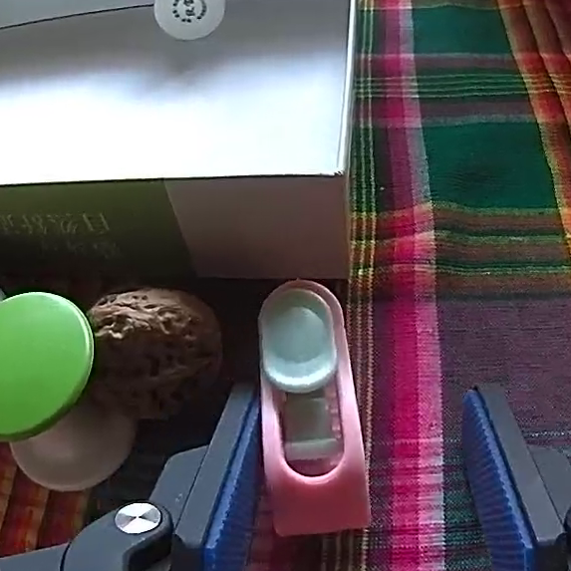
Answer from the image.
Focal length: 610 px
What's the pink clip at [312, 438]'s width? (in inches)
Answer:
0.7
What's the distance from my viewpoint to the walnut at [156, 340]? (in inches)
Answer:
4.5
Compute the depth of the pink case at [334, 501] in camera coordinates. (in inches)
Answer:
4.1
